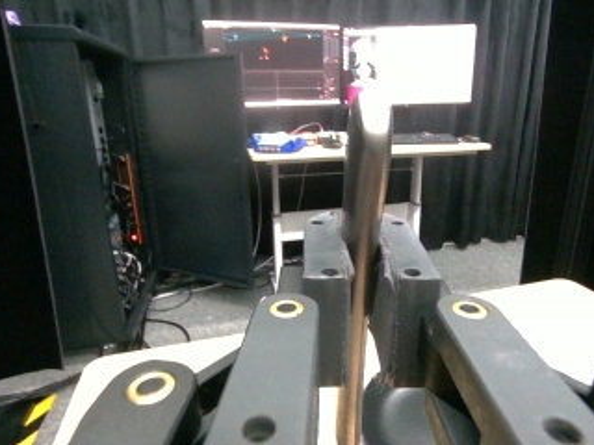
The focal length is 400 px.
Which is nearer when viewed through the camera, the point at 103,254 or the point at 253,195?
the point at 103,254

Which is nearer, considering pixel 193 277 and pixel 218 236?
pixel 218 236

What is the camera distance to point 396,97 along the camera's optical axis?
1846 mm

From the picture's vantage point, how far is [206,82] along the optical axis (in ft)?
5.256

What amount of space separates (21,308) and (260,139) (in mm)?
937

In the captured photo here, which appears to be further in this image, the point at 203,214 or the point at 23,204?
the point at 203,214

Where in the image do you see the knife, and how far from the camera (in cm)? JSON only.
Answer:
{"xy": [362, 186], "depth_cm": 8.7}

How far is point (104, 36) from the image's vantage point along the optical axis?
5.738 ft

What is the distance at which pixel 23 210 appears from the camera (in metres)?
1.145

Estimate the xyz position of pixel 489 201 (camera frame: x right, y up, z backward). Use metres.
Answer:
(1.208, 0.134, -2.475)

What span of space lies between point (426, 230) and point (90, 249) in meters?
1.809

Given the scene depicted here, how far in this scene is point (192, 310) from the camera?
6.104ft

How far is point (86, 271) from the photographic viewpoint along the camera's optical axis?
1411 millimetres

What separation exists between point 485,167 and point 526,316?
1947 millimetres

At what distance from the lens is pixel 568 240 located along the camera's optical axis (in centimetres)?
144.1

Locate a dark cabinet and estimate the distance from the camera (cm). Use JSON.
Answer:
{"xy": [190, 167], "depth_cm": 177.5}

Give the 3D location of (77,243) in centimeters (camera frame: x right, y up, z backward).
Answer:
(-73.4, -7.1, -137.5)

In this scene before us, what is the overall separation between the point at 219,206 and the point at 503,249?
1762 millimetres

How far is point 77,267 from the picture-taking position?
139.7 cm
